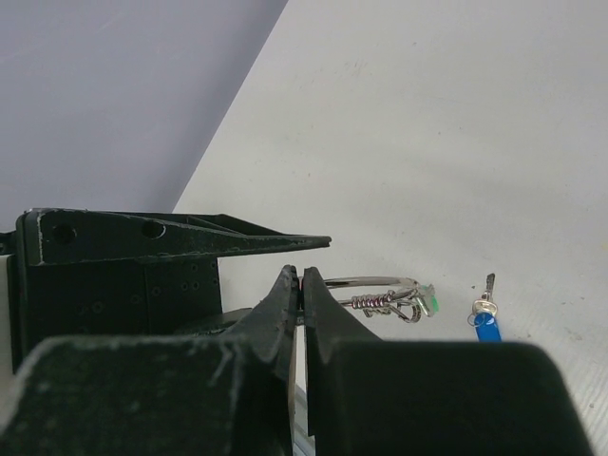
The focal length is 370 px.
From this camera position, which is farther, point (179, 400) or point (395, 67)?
point (395, 67)

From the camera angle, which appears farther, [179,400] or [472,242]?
[472,242]

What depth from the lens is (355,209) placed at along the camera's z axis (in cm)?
53.8

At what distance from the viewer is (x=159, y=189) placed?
812 mm

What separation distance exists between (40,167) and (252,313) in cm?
72.1

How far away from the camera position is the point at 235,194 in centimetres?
69.4

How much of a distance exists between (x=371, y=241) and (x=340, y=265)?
2.23 inches

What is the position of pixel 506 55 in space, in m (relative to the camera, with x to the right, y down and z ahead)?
(0.262, -0.228, 0.476)

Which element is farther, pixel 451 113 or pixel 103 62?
pixel 103 62

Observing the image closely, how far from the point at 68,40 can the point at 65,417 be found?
750 millimetres

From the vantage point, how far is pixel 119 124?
2.304 feet

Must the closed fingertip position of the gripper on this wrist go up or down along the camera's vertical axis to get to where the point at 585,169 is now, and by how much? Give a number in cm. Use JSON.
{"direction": "up", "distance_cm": 8.3}

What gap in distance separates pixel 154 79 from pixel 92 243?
26.51 inches

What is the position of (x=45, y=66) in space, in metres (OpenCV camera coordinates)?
(-0.420, -0.266, 0.590)

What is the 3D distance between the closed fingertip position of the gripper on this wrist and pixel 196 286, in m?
0.080

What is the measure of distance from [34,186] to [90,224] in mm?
641

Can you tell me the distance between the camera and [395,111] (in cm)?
54.7

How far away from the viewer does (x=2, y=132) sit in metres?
0.586

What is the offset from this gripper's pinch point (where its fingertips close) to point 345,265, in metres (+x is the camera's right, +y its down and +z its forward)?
(0.058, 0.031, 0.372)

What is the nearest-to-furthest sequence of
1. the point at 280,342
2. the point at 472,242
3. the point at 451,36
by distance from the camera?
1. the point at 280,342
2. the point at 472,242
3. the point at 451,36

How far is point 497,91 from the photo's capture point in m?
0.470

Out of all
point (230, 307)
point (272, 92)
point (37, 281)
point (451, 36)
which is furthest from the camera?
point (272, 92)

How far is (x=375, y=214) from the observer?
0.518m

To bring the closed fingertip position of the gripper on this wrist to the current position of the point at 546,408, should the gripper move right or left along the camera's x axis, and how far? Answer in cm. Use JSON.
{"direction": "right", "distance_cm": 2.2}

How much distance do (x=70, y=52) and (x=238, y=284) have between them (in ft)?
1.557

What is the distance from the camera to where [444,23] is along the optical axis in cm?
54.3

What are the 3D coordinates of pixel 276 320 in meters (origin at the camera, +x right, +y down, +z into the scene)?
(-0.007, 0.022, 0.089)
